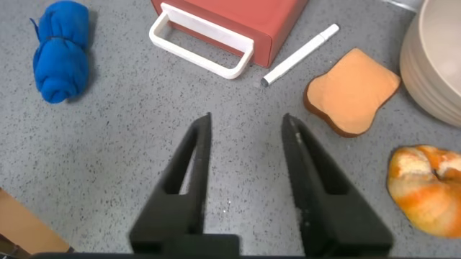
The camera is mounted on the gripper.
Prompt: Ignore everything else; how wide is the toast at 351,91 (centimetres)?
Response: 8.3 cm.

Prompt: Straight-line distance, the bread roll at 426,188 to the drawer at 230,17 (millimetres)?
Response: 299 mm.

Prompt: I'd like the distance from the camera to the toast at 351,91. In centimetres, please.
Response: 31.1 cm.

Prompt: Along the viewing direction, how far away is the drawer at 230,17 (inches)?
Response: 11.4 in.

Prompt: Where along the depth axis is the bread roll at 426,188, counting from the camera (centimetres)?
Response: 25.5 cm.

